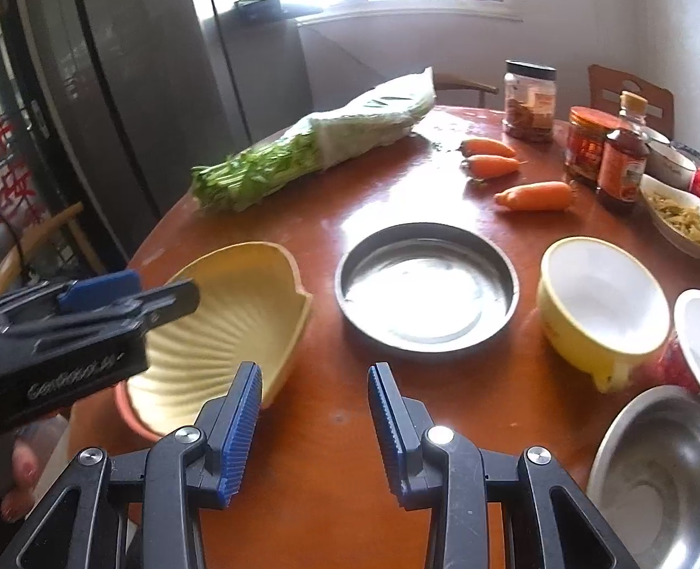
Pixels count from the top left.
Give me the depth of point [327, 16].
Roughly 1045 millimeters from the viewpoint.

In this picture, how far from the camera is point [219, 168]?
Roughly 393 millimeters.

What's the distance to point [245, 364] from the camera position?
Somewhere near 112 millimeters.

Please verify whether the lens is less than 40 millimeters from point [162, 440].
no

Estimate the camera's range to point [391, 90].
Estimated at 483 millimeters.

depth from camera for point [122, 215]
1233 millimeters.

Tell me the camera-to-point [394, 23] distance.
Close to 1027 millimeters.

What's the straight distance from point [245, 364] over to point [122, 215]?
Close to 1528 millimeters.

